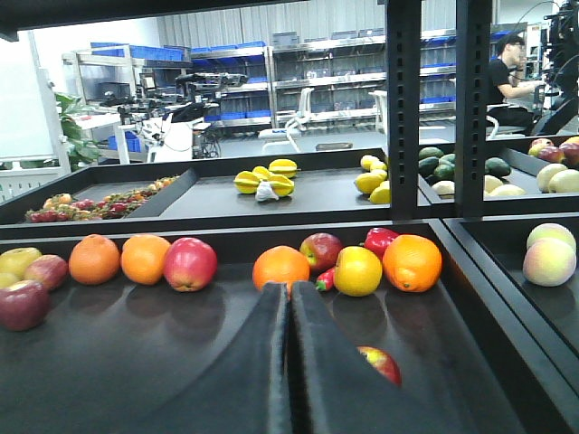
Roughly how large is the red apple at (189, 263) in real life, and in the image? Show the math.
Real size ≈ 9.2 cm
Edges: (177, 289), (201, 241)
Apparent size = √((201 − 177)² + (289 − 241)²) = 54 px
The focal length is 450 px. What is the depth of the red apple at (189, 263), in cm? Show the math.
Distance from the camera = focal length × real size ÷ apparent size = 450 × 9.2 ÷ 54 = 76.7 cm
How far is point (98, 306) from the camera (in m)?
0.788
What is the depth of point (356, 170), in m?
1.626
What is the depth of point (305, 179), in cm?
156.3
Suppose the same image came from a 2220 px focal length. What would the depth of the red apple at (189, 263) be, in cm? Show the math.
Distance from the camera = focal length × real size ÷ apparent size = 2220 × 9.2 ÷ 54 = 378.2 cm
